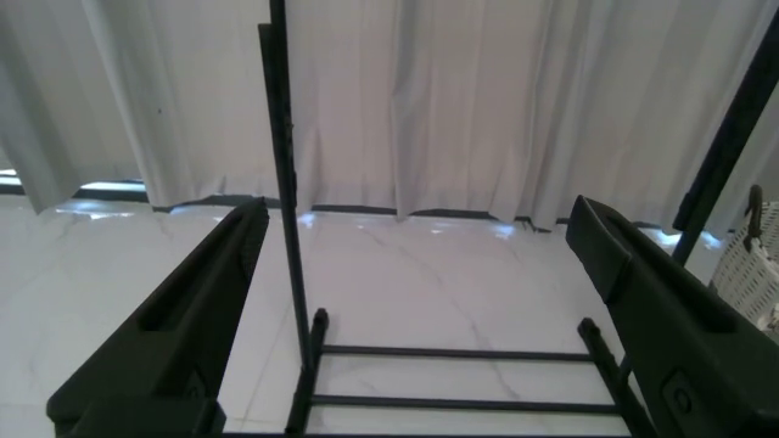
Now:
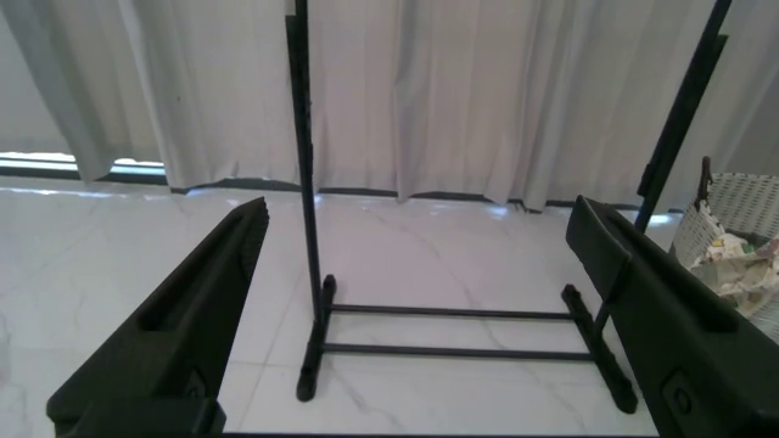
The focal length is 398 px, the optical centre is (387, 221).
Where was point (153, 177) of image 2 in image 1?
[133, 193]
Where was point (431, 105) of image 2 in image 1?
[432, 116]
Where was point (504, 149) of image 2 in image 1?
[511, 163]
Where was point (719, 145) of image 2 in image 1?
[746, 158]
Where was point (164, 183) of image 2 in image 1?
[146, 200]
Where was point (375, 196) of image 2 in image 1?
[372, 214]
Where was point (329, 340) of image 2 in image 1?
[318, 389]
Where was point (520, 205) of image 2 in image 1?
[528, 223]
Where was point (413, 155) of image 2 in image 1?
[413, 169]
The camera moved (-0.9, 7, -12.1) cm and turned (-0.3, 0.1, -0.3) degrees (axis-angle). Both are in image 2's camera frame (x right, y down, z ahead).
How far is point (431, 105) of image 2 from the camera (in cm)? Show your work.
Match in image 1: (432, 116)
Lens distortion: small
With the camera's turn undone = (432, 116) rotated by (0.3, -0.1, 0.3) degrees = (432, 114)
Parallax in y = 114 - 105 = 9 px, too small to triangulate
Depth ≈ 155.0 cm
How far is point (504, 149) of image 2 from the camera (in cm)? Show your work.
Match in image 1: (511, 163)
Lens distortion: small
With the camera's turn undone = (511, 163) rotated by (0.3, -0.1, 0.3) degrees = (511, 162)
Parallax in y = 162 - 149 = 13 px
Pixels from centre = 162 - 221 = -59 px
Depth = (focal length × move down - pixels from centre × move ahead) / parallax = (398 × 7 - (-59) × (-12.1)) / 13 = (2786 - 713.9) / 13 = 2072.1 / 13 = 159.4 cm
